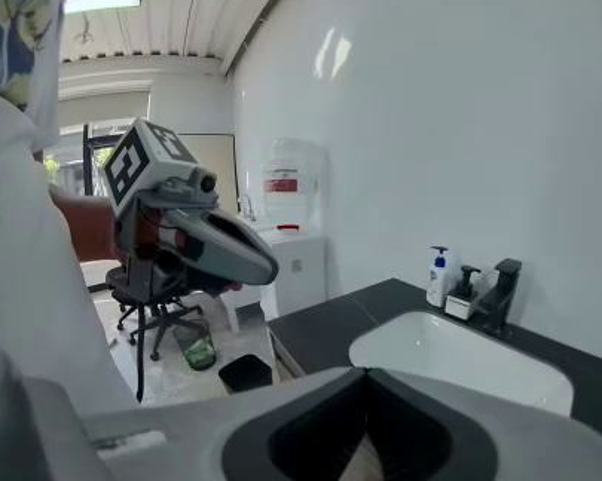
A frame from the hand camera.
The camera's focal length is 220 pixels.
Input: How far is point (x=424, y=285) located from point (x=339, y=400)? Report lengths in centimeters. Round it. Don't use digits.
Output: sixty-seven centimetres
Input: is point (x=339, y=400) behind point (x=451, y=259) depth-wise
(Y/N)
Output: N
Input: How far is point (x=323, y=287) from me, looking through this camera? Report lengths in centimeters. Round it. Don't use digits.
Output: one hundred fourteen centimetres
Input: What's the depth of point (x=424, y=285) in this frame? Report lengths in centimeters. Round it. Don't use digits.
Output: sixty-two centimetres
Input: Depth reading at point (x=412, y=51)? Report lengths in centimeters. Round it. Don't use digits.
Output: fifty-four centimetres
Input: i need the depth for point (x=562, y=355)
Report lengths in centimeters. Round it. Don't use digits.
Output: twenty-three centimetres
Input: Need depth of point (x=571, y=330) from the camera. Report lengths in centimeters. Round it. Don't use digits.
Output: twenty-four centimetres
